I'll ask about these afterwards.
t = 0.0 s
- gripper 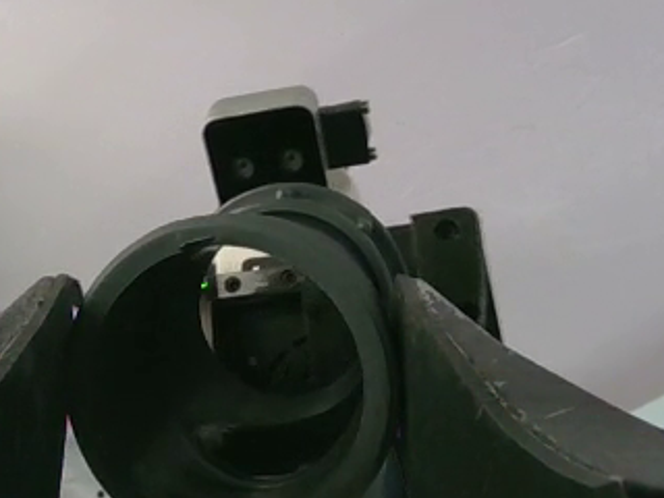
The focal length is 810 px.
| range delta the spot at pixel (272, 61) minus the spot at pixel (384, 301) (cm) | 61.2 |
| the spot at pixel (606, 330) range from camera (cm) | 84.2 |
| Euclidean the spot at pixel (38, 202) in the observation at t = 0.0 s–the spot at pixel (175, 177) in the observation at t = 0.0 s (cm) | 14.2 |
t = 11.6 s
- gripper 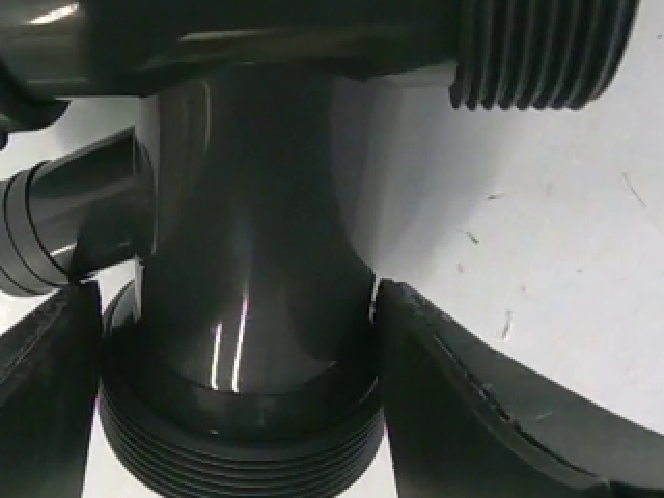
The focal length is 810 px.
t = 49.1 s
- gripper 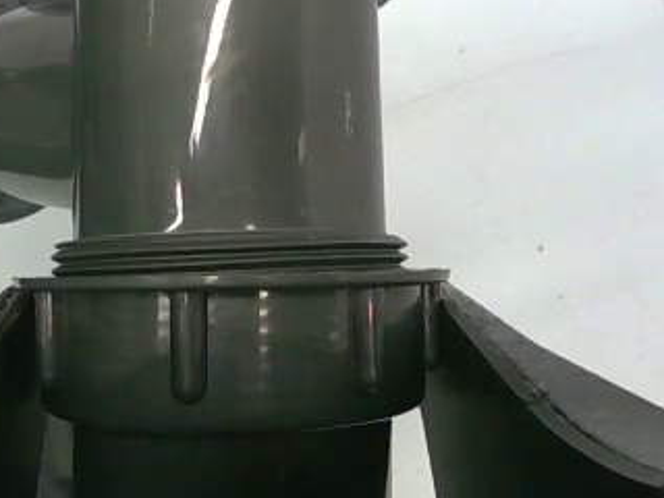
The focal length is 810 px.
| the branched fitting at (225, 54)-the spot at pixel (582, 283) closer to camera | branched fitting at (225, 54) |
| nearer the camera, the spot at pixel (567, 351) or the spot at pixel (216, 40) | spot at pixel (216, 40) |
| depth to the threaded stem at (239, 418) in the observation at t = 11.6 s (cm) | 13.0 |
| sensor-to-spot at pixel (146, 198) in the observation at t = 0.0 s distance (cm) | 78.9 |
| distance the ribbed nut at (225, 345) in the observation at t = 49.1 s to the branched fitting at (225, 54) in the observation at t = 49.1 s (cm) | 4.2 |
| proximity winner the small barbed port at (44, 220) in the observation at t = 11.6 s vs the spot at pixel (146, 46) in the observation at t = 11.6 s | spot at pixel (146, 46) in the observation at t = 11.6 s |
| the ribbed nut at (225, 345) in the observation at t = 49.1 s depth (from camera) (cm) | 10.9 |
